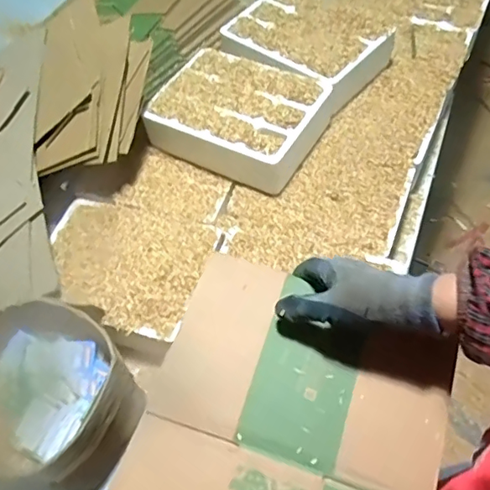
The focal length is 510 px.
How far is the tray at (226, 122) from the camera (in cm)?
79.6
